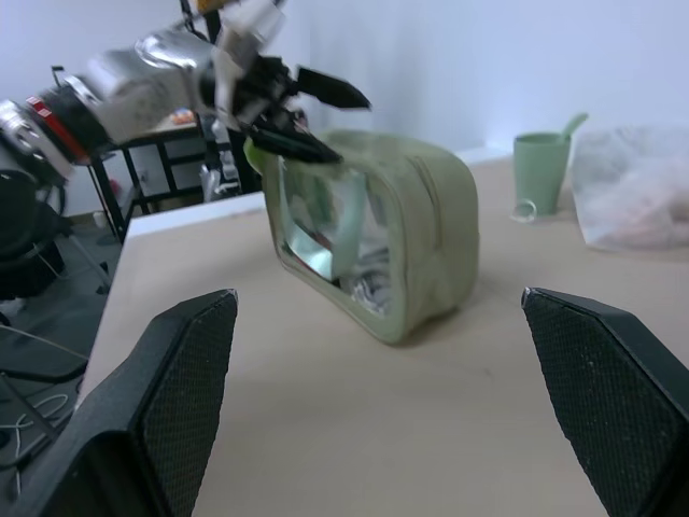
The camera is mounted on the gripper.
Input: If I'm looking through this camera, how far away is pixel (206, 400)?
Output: 8 centimeters
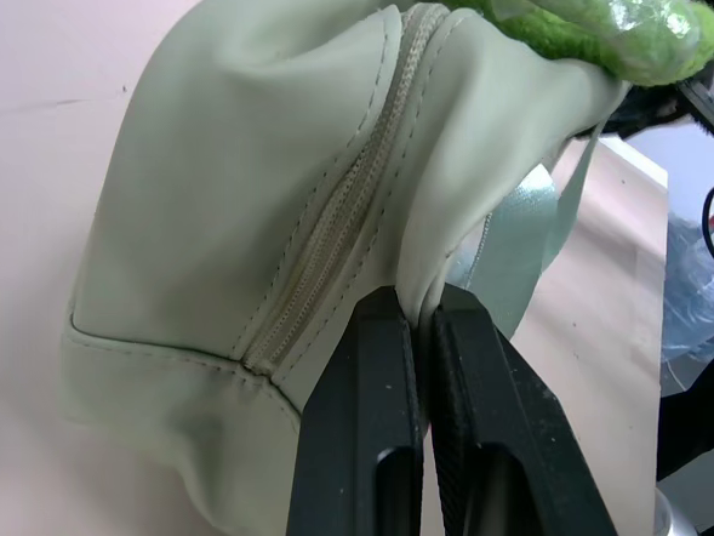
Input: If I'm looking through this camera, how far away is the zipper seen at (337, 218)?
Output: 10 centimeters
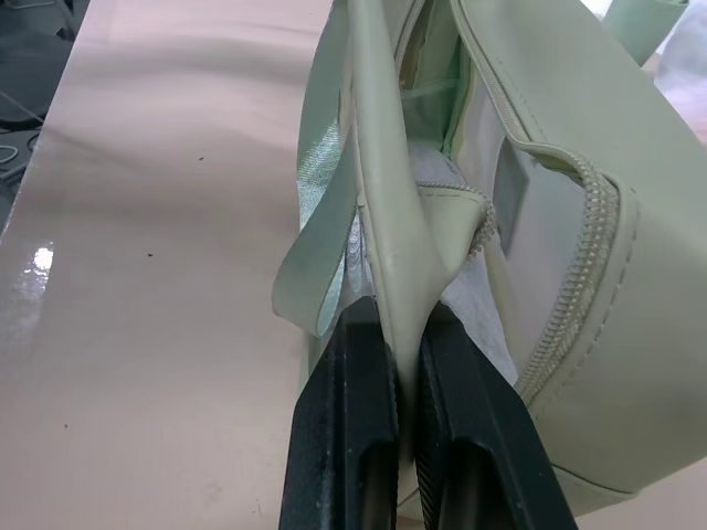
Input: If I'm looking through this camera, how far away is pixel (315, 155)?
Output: 18 centimeters
